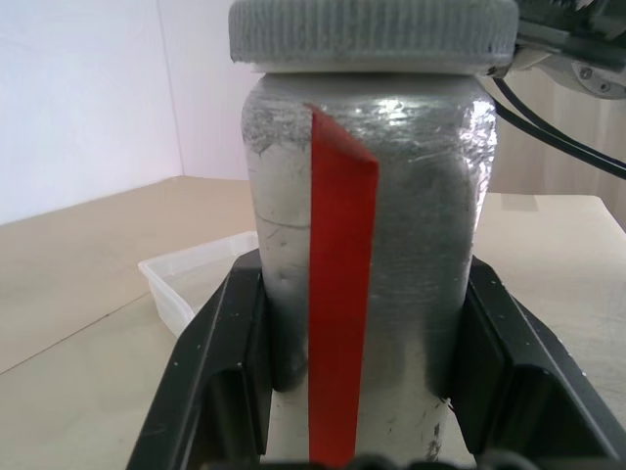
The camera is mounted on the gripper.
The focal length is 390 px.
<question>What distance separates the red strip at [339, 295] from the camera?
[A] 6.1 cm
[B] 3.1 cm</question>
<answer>A</answer>
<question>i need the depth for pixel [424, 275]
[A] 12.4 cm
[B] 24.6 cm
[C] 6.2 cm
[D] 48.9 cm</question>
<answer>C</answer>
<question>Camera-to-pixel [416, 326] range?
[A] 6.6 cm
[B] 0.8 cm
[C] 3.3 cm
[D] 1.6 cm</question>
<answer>A</answer>
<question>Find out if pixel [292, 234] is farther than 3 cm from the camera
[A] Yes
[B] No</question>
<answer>A</answer>
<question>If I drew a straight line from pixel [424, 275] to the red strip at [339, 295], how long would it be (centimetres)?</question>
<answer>1.4 cm.</answer>
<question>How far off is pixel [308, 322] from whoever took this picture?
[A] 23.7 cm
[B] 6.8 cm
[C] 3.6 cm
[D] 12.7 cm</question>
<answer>B</answer>
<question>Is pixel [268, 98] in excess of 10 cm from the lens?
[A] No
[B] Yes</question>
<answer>A</answer>
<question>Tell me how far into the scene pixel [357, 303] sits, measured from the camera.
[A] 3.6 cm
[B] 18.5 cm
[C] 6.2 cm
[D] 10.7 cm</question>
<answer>C</answer>
